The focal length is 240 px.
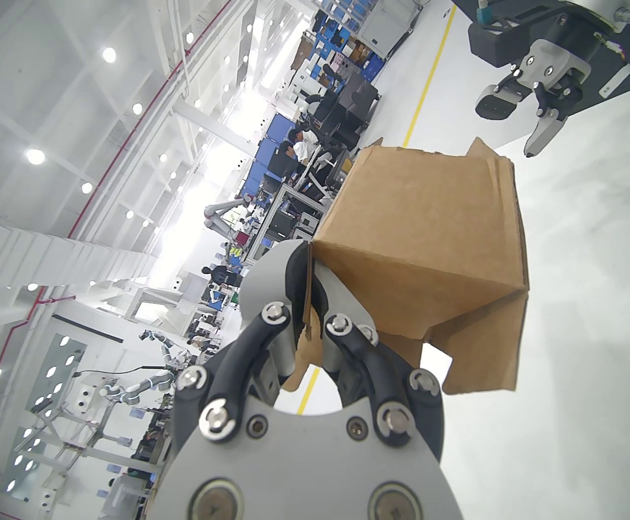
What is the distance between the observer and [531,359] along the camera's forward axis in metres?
0.334

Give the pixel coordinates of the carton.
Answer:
(423, 231)

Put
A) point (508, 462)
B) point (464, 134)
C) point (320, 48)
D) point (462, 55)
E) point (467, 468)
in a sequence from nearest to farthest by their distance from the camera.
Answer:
point (508, 462) → point (467, 468) → point (464, 134) → point (462, 55) → point (320, 48)

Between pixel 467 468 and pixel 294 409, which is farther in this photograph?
pixel 294 409

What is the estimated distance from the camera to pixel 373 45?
468.0 cm

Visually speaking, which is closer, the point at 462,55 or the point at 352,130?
the point at 462,55

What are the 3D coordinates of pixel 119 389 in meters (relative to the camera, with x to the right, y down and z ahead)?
(-2.489, 1.673, 2.949)

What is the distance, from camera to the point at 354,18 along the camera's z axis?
4468mm

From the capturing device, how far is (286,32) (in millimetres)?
7520

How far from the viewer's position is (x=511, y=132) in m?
1.336

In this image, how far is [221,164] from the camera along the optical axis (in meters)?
8.519

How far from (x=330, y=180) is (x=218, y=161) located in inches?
278.23

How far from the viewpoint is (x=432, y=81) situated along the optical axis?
254.4 centimetres

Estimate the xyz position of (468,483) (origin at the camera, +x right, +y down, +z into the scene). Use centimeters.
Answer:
(24.7, 33.9, 32.7)

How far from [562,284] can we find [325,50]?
8.417 meters

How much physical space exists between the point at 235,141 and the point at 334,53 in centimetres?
391.3

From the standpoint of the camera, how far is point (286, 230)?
3761 millimetres

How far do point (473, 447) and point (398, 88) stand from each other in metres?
4.437
